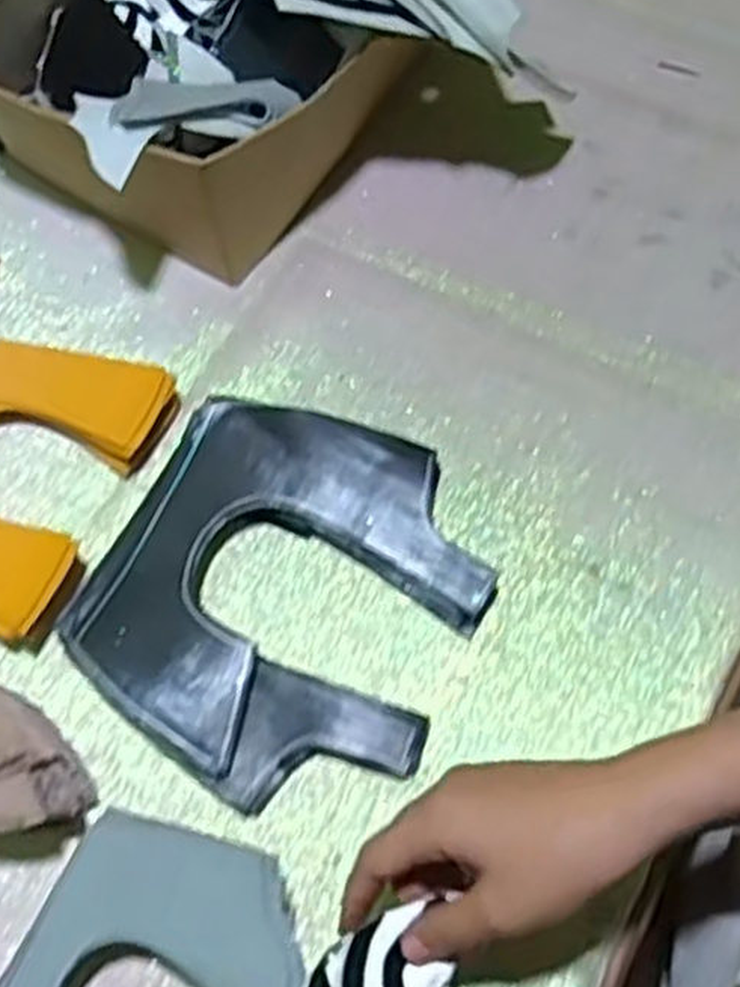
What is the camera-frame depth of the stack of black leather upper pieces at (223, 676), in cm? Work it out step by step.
Opposite edges: (432, 450), (211, 792)
True size parallel to the image plane ≈ 20.6 cm
Apparent size = √((432 − 211)² + (792 − 450)²) = 407 px
Focal length ≈ 1060 px
Distance from the camera = focal length × true size ÷ apparent size = 1060 × 20.6 ÷ 407 = 53.7 cm
